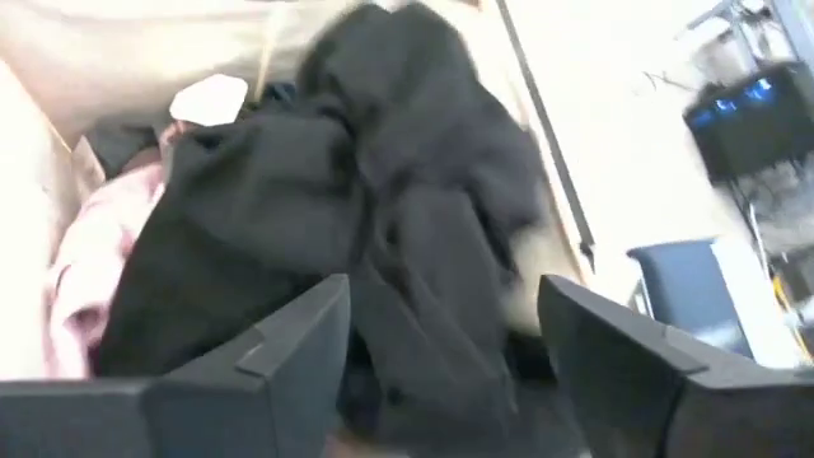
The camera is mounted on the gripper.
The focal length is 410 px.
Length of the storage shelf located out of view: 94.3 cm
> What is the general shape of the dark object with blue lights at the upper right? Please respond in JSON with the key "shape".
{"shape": "roughly rectangular"}
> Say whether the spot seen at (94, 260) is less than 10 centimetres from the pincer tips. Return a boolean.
False
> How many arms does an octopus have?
Eight arms
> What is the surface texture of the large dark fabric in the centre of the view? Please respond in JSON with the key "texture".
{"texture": "soft and wrinkled, with folds"}
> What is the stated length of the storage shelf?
94.3 cm
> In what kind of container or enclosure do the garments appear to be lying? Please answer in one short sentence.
They appear to be lying inside a light-coloured, fabric-like container.
